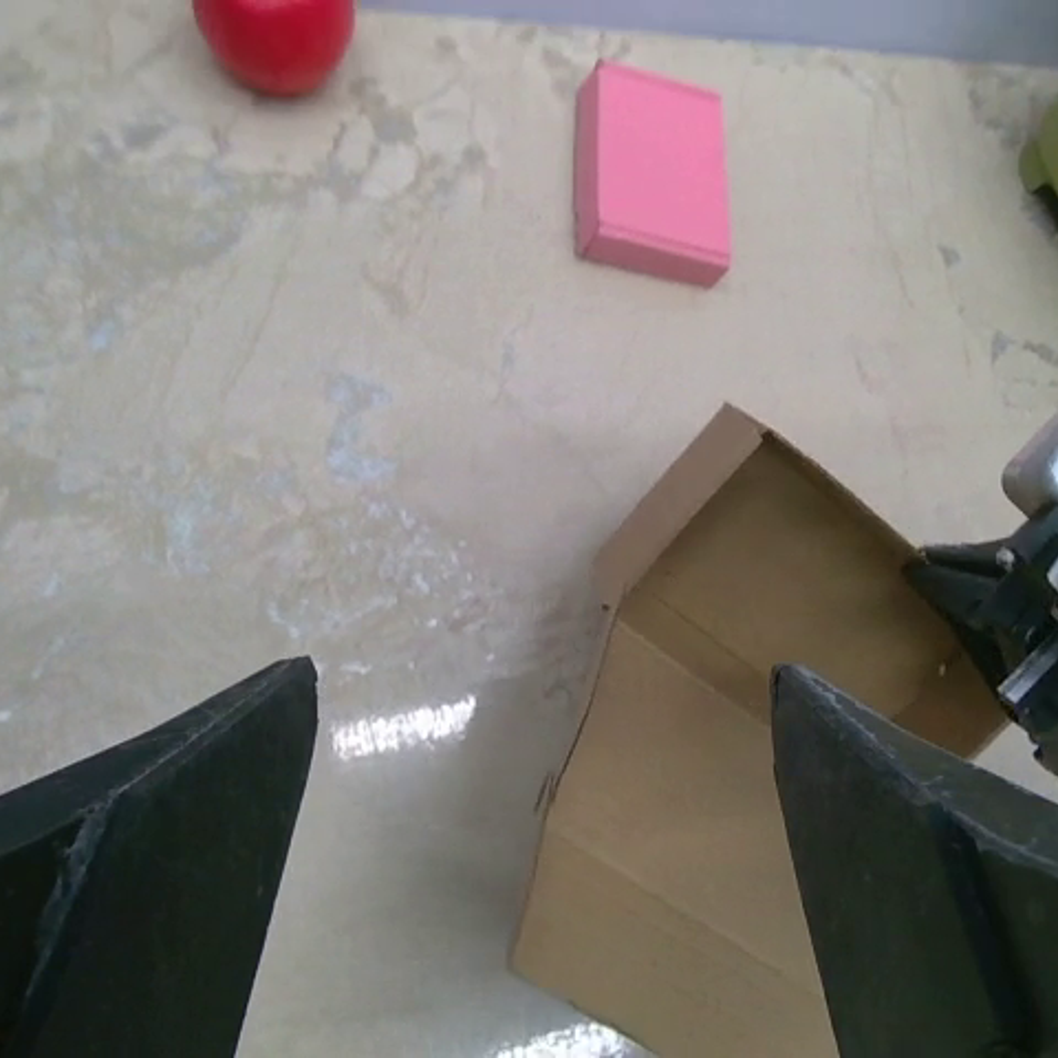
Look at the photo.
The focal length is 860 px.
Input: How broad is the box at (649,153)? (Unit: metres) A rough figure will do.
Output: 0.09 m
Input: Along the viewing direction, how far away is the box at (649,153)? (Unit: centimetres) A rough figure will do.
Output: 49 cm
